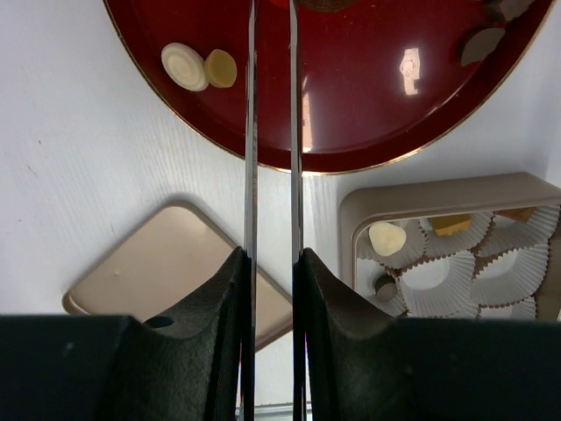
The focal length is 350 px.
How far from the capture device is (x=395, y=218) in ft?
0.84

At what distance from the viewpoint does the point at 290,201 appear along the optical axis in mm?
306

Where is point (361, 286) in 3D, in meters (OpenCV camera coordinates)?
(0.080, 0.074, 0.343)

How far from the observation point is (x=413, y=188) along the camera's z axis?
0.30 meters

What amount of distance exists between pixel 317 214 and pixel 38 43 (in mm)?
258

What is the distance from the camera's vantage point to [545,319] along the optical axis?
32.1cm

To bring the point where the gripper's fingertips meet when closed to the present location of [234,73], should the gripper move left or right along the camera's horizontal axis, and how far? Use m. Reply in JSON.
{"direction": "left", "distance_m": 0.031}

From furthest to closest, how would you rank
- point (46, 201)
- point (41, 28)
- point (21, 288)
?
point (21, 288)
point (46, 201)
point (41, 28)

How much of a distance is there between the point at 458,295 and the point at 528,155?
140 millimetres

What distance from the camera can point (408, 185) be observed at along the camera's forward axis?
0.993 ft

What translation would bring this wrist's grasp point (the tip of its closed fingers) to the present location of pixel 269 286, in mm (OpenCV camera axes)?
(-9, 57, 203)

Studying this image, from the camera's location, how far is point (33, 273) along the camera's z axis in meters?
0.34

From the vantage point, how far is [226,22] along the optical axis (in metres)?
0.24

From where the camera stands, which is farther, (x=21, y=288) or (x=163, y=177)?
(x=21, y=288)

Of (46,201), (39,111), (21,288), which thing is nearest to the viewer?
(39,111)

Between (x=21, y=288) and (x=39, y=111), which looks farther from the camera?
(x=21, y=288)

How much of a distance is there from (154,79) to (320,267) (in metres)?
0.20

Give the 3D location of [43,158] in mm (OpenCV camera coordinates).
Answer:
(-204, -46, 292)

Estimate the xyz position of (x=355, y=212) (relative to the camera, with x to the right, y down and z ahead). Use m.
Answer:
(0.060, 0.000, 0.280)

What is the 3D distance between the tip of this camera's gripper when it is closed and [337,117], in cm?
16.4

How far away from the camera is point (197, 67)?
0.805 ft

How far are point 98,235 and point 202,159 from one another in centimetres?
13.0

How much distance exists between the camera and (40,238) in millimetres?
327

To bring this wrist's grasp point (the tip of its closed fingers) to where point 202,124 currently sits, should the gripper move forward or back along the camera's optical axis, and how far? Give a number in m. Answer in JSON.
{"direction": "forward", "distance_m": 0.112}

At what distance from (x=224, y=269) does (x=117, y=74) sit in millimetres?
223

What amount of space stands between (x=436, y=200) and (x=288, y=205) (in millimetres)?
123
